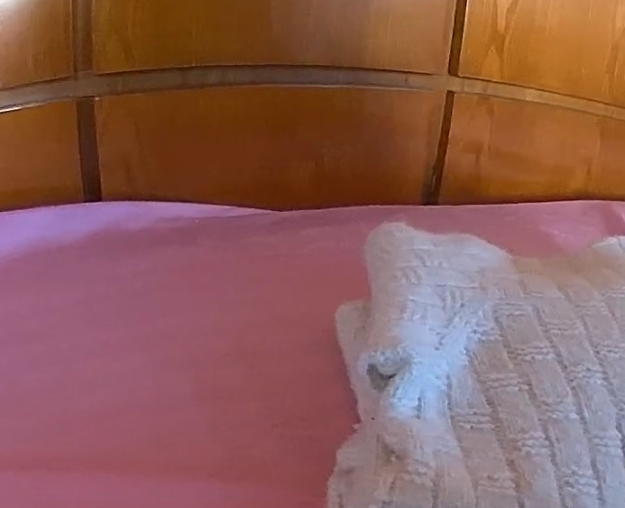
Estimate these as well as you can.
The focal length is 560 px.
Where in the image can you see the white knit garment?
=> column 551, row 433
